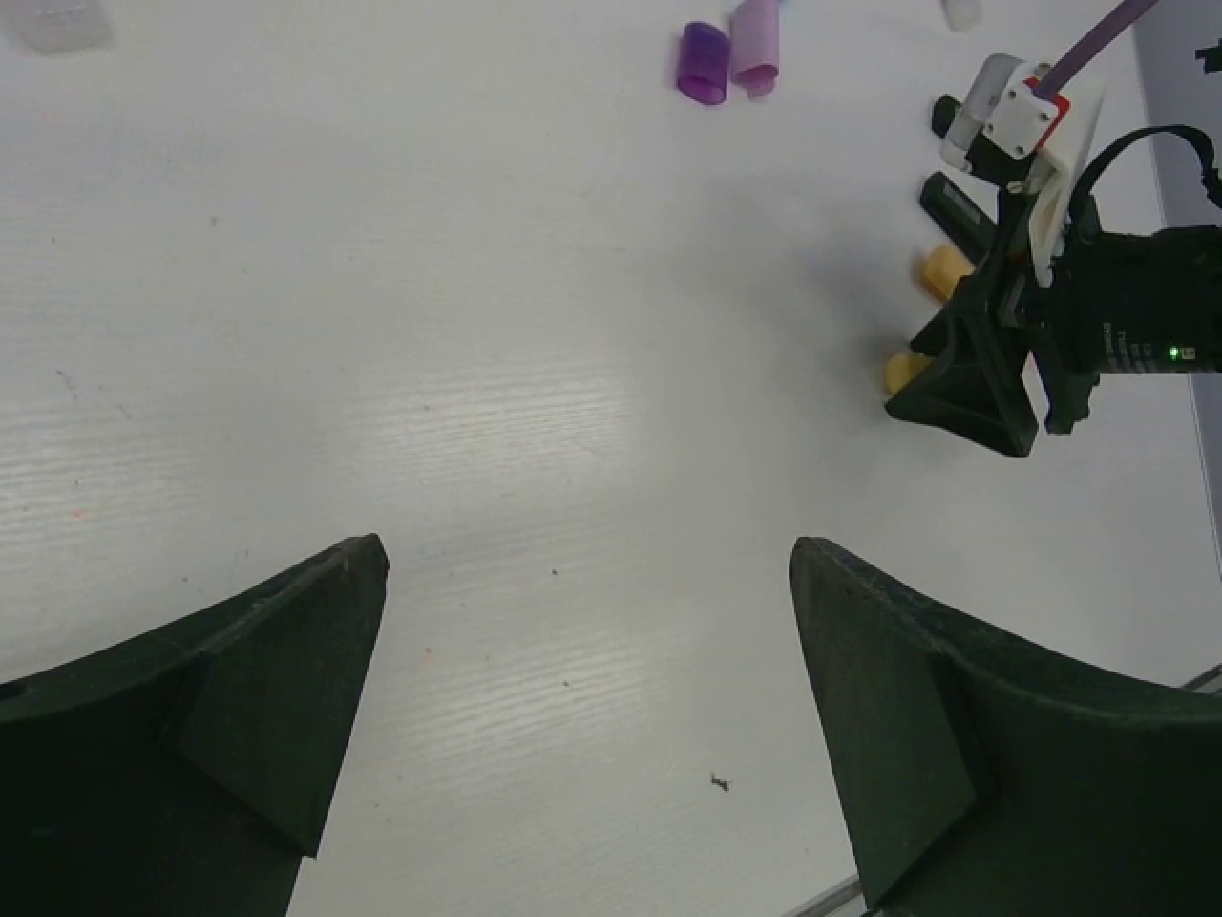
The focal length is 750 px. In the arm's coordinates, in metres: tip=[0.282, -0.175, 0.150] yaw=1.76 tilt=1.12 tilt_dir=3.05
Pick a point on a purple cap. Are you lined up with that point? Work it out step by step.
Purple cap: pixel (701, 81)
Going straight down, the gripper lands at: (403, 568)
Error right in the picture ~ 0.125 m
Error up in the picture ~ 0.230 m
Picture right, in the arm's axes = (cos(yaw), sin(yaw)) = (cos(1.76), sin(1.76)) = (-0.188, 0.982)
Picture up, in the arm's axes = (-sin(yaw), cos(yaw)) = (-0.982, -0.188)
Move = error right * picture right + error up * picture up = 0.125 * (-0.188, 0.982) + 0.230 * (-0.982, -0.188) = (-0.249, 0.080) m
New position = tip + move = (0.282, -0.175) + (-0.249, 0.080) = (0.033, -0.095) m
Length of the move = sqrt((-0.249)**2 + 0.080**2) = 0.262 m
Lined up (within 0.02 m)? 0.262 >= 0.02, so no
